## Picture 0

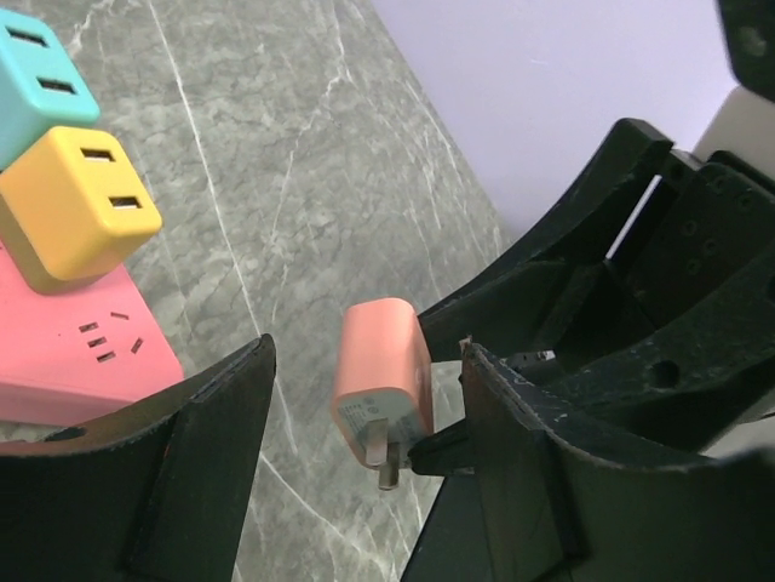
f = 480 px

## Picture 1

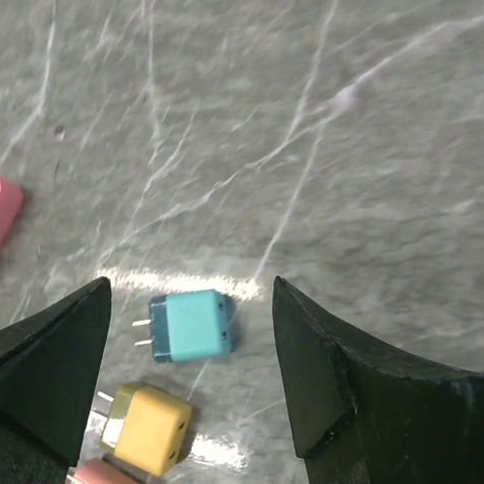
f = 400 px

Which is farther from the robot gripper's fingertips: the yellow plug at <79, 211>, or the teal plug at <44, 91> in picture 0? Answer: The teal plug
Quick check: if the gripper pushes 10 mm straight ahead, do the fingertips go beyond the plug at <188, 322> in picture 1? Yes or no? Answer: No
